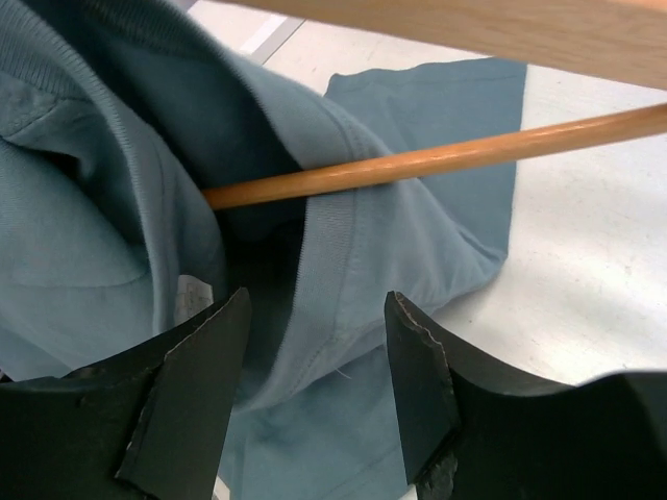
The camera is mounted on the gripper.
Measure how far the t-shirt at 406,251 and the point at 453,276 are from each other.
roughly 2.4 inches
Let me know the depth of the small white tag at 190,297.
roughly 5.8 inches
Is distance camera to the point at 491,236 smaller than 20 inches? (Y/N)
Y
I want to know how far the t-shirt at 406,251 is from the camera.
roughly 7.2 inches
